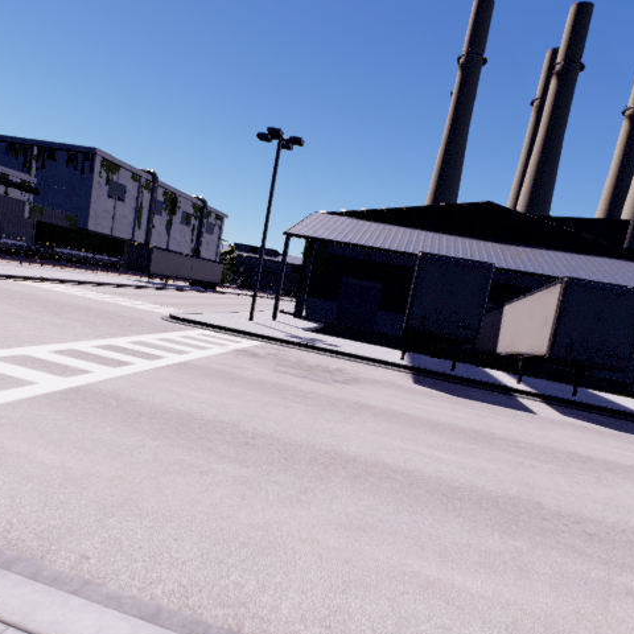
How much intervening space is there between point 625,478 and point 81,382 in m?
11.0

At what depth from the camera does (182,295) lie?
38.7 meters

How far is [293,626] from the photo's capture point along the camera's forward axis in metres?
3.08

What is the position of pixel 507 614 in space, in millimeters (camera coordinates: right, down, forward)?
(1737, 2714, 3633)

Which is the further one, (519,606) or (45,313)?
(45,313)

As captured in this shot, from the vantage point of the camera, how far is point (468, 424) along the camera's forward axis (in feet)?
33.9

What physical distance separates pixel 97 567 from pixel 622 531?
673cm

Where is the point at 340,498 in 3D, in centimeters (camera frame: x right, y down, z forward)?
(30, 235, 528)

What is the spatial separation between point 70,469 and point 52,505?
0.79 m

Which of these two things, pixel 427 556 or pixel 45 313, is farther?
pixel 45 313

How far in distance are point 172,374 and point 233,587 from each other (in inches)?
283

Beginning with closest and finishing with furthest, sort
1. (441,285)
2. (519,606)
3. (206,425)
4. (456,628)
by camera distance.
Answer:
(456,628)
(519,606)
(206,425)
(441,285)

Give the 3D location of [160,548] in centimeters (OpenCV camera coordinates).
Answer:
(-143, 212, 372)

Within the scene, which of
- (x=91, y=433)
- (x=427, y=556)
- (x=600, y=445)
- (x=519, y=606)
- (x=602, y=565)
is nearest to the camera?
(x=519, y=606)

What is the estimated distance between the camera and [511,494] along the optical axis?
641cm

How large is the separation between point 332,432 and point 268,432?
1296 mm

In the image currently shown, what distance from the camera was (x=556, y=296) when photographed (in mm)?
14900

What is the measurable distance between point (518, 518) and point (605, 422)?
36.5 ft

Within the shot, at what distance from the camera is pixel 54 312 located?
52.3 ft

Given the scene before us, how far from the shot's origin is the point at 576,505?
6.45m

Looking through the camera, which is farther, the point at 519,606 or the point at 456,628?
the point at 519,606

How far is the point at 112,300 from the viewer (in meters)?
23.6

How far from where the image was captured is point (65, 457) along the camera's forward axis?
16.7 feet
